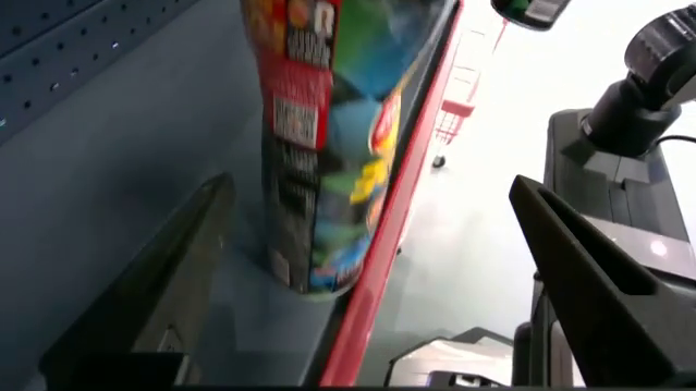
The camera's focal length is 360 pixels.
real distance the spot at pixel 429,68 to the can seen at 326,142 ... 0.331 meters
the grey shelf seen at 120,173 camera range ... 0.272 meters
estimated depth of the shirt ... can't see any shirt
